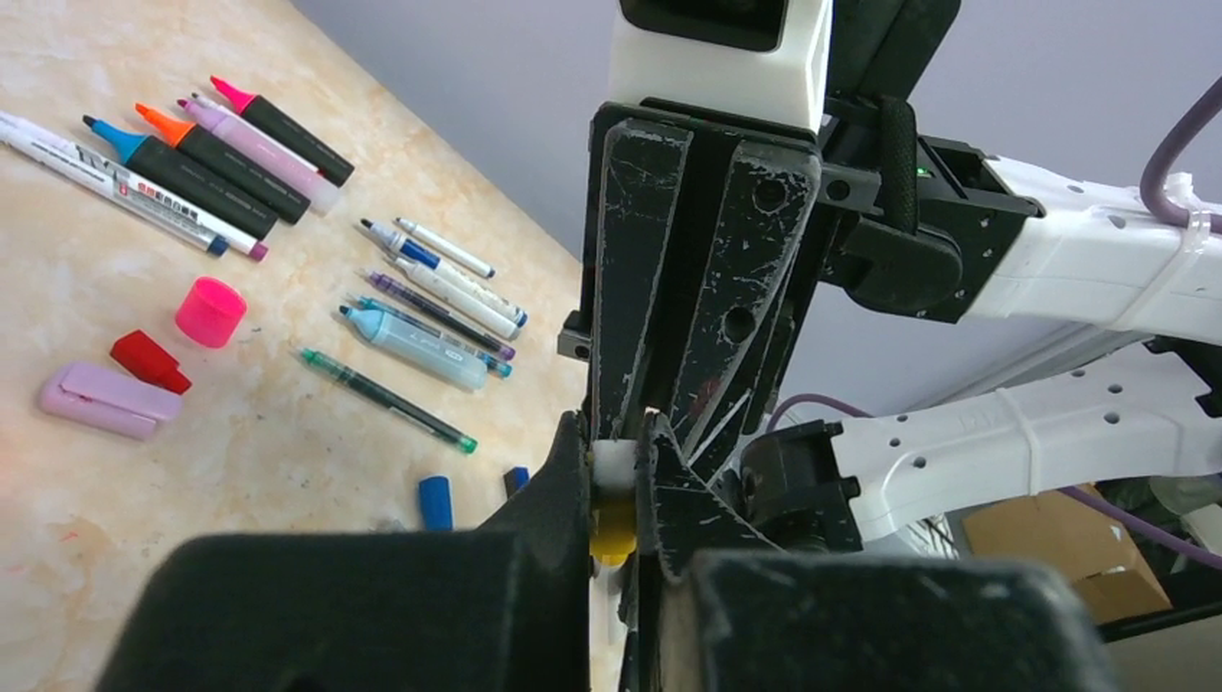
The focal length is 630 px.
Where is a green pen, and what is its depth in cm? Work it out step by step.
Position in the image: (320, 361)
Endpoints: (301, 351), (475, 448)
Size in the image = sqrt((475 - 301)^2 + (448 - 351)^2) = 199 px
Real size: about 11.6 cm
Depth = focal length * real size / size in the image = 630 * 11.6 / 199 = 36.7 cm
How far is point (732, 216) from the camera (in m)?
0.156
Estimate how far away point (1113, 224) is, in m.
0.257
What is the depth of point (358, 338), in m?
0.386
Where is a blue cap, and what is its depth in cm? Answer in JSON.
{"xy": [434, 486], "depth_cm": 35.3}
